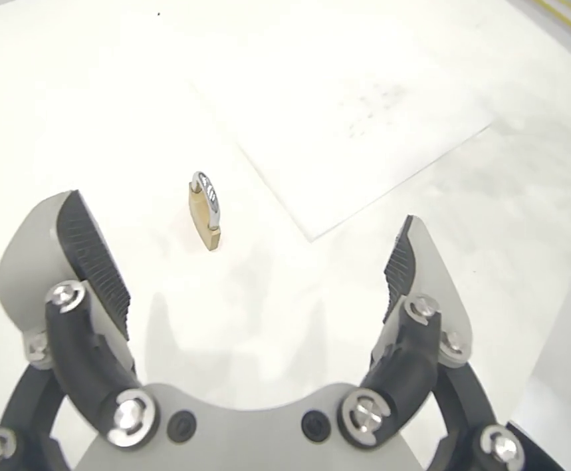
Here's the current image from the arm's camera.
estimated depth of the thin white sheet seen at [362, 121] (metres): 0.328
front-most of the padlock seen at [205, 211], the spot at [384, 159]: padlock seen at [205, 211]
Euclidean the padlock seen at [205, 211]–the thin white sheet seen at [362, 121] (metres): 0.204
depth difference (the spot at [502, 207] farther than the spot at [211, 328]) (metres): 0.119
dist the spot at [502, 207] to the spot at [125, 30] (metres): 0.433
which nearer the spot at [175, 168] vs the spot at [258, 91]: spot at [175, 168]
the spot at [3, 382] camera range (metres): 0.177
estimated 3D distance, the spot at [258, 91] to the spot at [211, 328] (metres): 0.227
